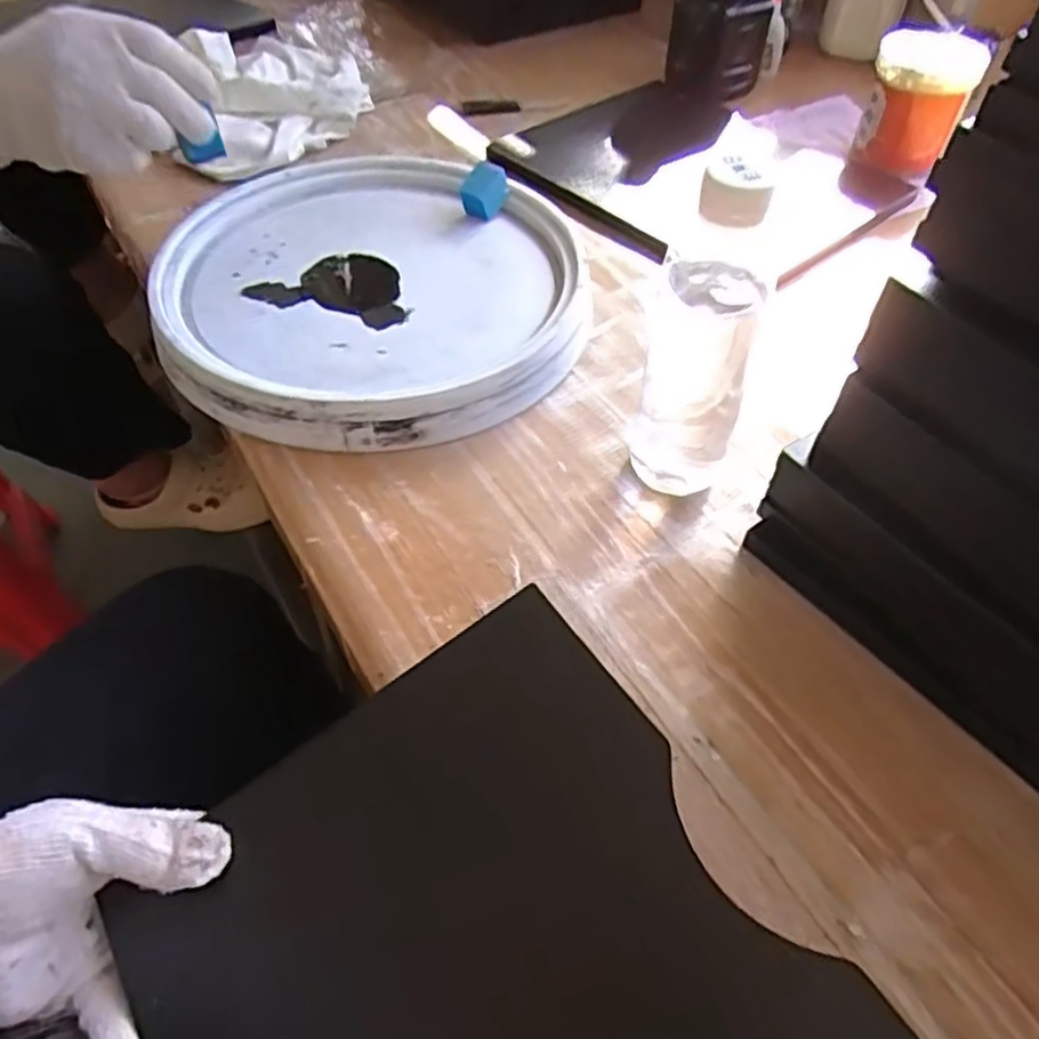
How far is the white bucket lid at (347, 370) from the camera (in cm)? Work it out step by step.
Edges: (147, 303), (591, 303)
Actual size ≈ 30.7 cm
Size in the image = 591 - 147 = 444 px
Focal length ≈ 780 px
Depth = focal length · actual size / size in the image = 780 · 30.7 / 444 = 53.9 cm
